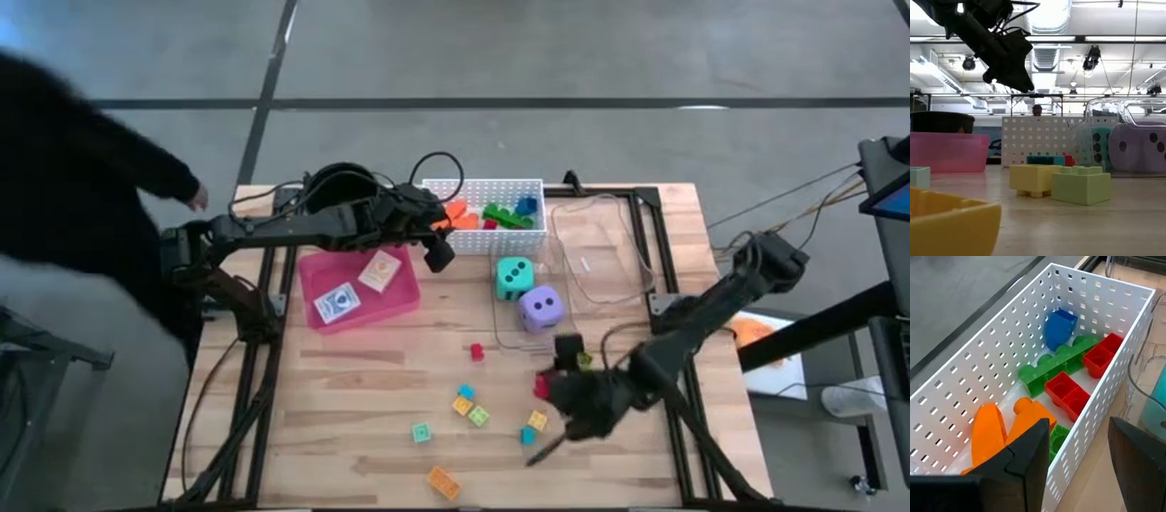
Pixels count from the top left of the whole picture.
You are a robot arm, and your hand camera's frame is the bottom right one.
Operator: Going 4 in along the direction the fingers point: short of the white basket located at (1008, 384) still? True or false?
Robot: true
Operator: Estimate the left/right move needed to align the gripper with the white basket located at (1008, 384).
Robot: 3.3 in to the left
